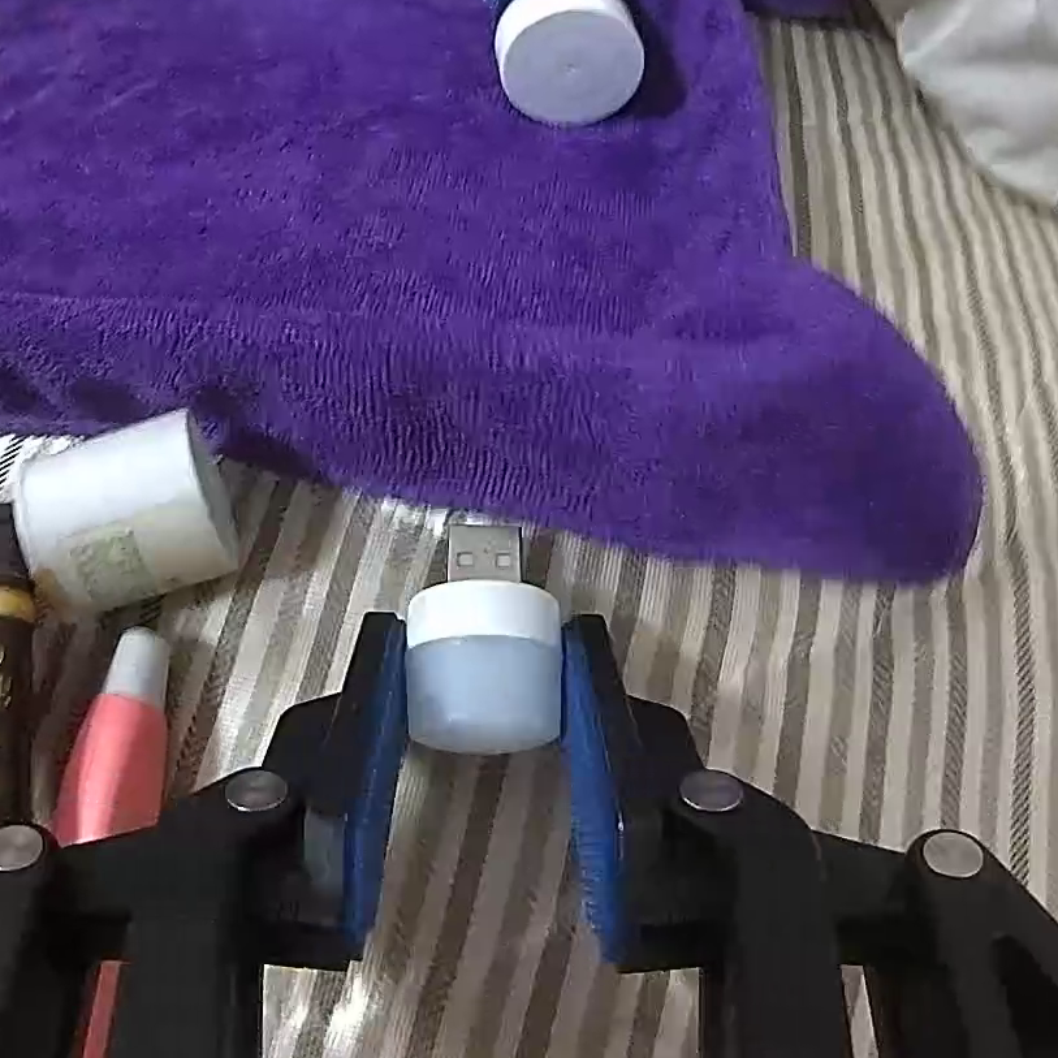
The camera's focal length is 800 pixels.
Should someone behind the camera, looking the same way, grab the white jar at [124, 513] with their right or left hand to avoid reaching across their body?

Left

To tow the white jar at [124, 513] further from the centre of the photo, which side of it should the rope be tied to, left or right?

Left

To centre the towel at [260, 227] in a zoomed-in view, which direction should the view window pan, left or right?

Left

